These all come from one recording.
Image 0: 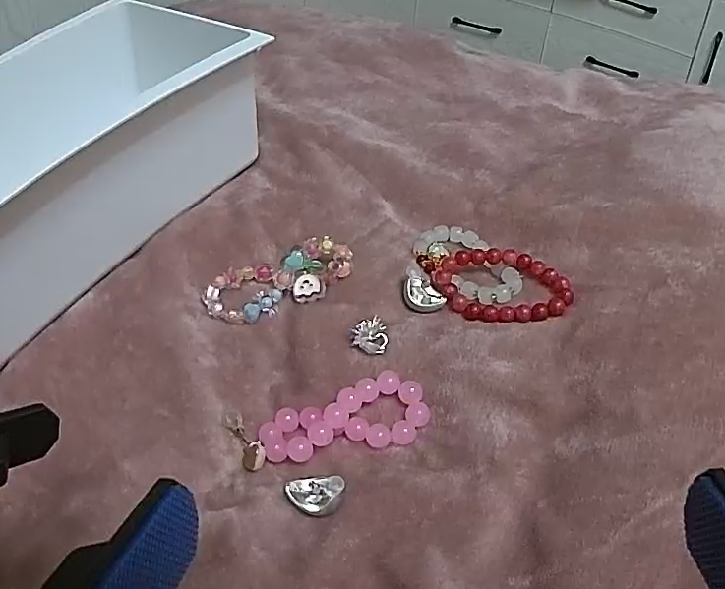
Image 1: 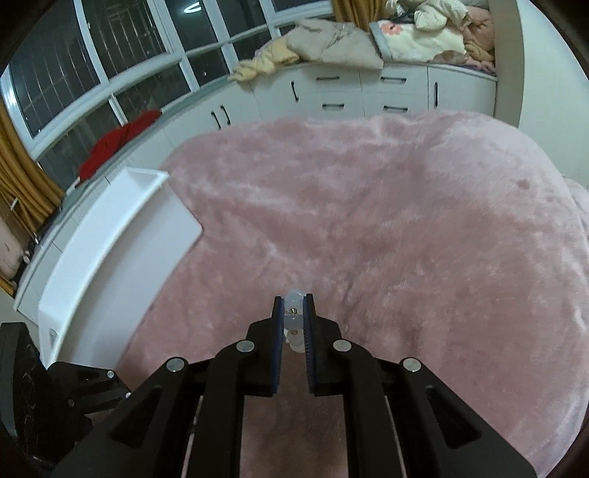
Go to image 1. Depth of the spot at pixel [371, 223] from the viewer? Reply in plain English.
Its depth is about 20.2 centimetres.
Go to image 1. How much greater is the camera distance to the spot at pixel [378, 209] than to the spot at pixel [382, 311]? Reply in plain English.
4.8 centimetres, approximately.
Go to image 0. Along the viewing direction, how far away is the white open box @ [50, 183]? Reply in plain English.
Looks like 27.5 centimetres.
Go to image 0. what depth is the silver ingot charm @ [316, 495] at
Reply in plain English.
The silver ingot charm @ [316, 495] sits about 25.4 centimetres away.
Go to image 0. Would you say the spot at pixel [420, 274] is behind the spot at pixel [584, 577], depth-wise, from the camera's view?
Yes.
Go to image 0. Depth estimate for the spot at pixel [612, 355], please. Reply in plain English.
About 28.0 centimetres.
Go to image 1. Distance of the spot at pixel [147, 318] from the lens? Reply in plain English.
Approximately 21.3 centimetres.
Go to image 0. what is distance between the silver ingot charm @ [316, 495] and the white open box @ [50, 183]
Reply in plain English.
roughly 20.0 centimetres
